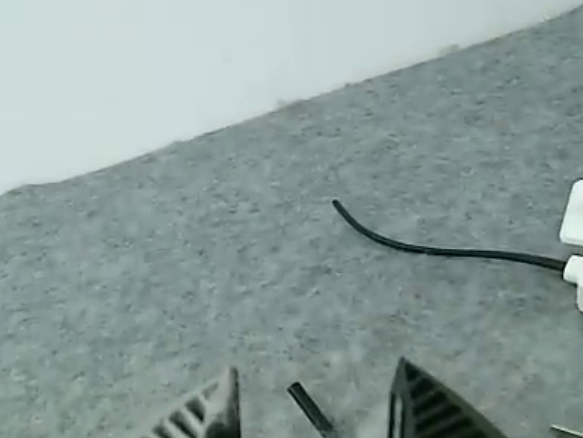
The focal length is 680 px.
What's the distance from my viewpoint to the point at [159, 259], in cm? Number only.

35.7

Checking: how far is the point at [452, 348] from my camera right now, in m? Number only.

0.265

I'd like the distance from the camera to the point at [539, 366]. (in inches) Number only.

9.8

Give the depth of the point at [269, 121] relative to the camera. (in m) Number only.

0.445

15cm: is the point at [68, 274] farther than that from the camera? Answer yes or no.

Yes

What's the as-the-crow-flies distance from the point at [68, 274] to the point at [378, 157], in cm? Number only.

18.0

